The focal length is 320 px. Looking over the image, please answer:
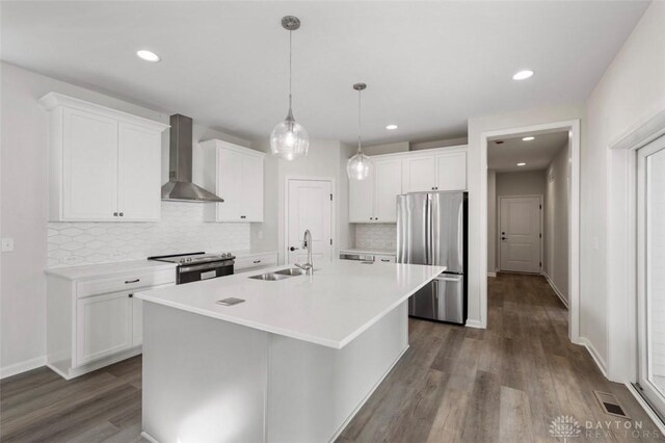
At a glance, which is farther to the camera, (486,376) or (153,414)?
(486,376)

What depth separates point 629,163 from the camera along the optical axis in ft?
8.24

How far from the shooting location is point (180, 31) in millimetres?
2146

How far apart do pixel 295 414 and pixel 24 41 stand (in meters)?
3.13

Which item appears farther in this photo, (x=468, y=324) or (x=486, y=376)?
(x=468, y=324)

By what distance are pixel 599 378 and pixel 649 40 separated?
2500 mm

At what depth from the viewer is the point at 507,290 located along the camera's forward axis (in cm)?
597

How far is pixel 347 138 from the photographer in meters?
4.92

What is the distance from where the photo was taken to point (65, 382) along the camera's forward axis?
2.57 meters

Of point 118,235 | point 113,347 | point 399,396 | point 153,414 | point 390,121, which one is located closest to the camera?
point 153,414

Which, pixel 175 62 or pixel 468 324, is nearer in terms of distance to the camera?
pixel 175 62

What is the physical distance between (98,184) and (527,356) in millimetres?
4382

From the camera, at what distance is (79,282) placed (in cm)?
260

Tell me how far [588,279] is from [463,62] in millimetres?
2477

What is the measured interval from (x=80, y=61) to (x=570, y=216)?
489 centimetres

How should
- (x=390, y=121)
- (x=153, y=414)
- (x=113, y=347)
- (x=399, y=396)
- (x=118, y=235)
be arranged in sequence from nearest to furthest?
(x=153, y=414)
(x=399, y=396)
(x=113, y=347)
(x=118, y=235)
(x=390, y=121)

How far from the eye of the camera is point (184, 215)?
13.4ft

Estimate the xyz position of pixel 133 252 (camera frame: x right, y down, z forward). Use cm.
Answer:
(-219, 34, 349)

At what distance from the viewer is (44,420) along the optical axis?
2084mm

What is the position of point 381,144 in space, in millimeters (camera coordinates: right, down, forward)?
(819, -1285, 5258)

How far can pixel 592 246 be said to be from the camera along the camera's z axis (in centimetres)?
305

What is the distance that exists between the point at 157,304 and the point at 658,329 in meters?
3.40

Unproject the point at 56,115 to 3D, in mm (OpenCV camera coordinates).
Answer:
(-2403, -919, 2760)
